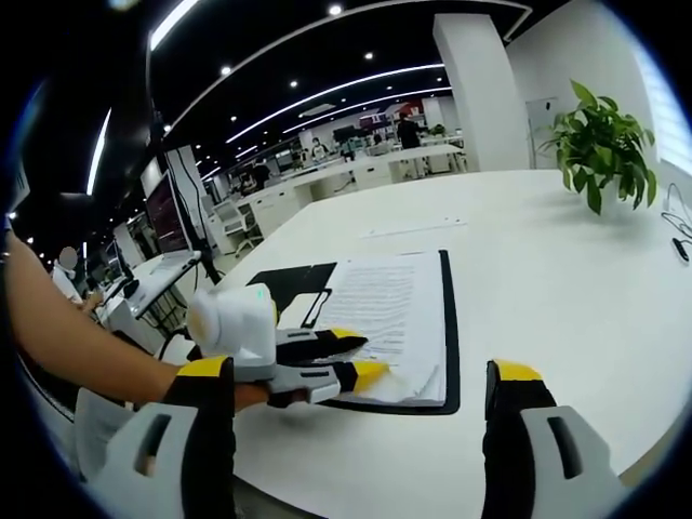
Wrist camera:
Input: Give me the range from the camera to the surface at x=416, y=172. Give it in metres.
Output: I'd say 4.447 metres.
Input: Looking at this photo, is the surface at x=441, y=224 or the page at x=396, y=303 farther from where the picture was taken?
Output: The surface at x=441, y=224 is more distant.
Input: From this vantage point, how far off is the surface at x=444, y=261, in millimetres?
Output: Its depth is about 397 millimetres.
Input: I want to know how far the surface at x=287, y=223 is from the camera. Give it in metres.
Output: Its depth is about 0.994 metres.
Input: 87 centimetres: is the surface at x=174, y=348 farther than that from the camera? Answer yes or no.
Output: no
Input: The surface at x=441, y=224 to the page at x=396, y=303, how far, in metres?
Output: roughly 0.306 metres
